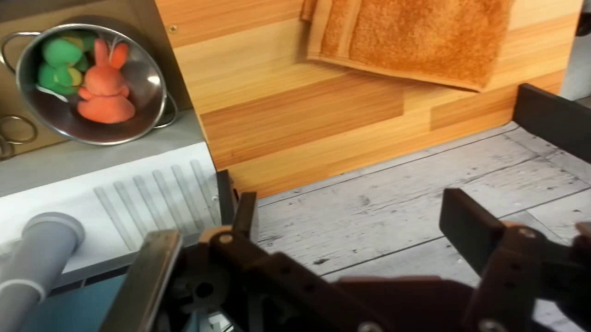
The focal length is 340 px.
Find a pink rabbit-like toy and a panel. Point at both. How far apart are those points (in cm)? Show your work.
Pink rabbit-like toy: at (105, 99), depth ≈ 33.9 cm
Panel: at (369, 231), depth ≈ 29.8 cm
Gap in the image plane ≈ 28.3 cm
Depth gap = 33.9 - 29.8 = 4.1 cm
Distance = √(gap in the image plane² + depth gap²) = √(28.3² + 4.1²) = 28.6 cm
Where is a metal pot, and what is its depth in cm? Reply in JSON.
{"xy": [145, 104], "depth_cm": 34.9}
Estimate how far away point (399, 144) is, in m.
0.371
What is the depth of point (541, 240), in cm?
10.9
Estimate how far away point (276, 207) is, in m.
0.345
